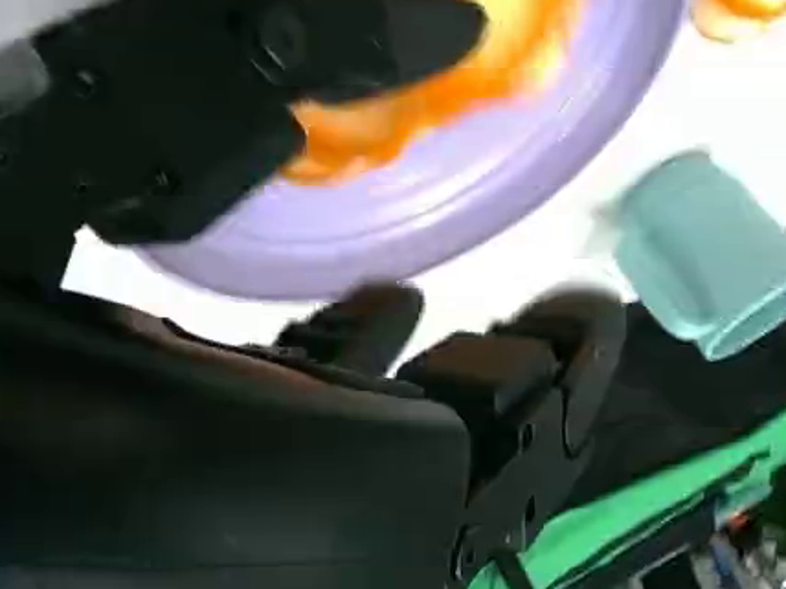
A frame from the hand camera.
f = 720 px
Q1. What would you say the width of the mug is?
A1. 4.3 inches

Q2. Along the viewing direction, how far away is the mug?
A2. 14.1 inches

